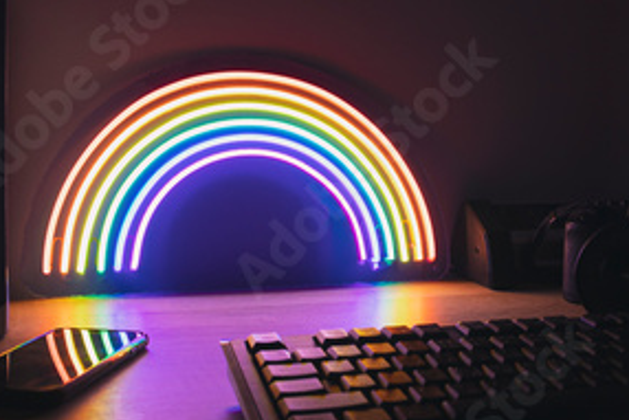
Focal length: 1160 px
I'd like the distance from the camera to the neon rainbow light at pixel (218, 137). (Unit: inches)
33.6 inches.
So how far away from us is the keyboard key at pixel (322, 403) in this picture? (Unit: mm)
541 millimetres.
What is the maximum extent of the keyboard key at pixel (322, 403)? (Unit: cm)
4.0 centimetres.
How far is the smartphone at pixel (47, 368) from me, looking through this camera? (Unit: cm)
62.1 centimetres.
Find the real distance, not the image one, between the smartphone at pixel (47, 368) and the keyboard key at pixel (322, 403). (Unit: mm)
172 millimetres.
